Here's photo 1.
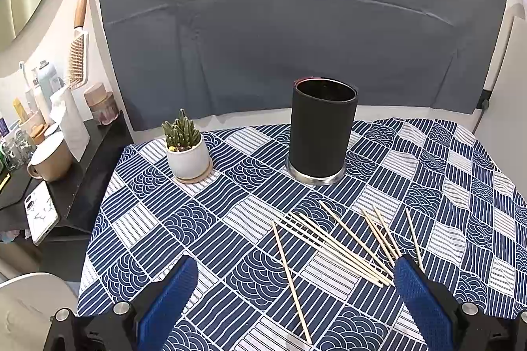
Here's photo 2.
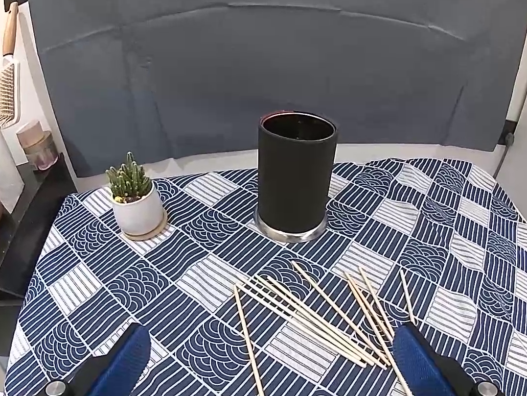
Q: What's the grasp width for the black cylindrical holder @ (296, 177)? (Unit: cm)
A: 10.1 cm.
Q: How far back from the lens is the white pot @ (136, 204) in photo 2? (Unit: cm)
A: 39.5 cm.
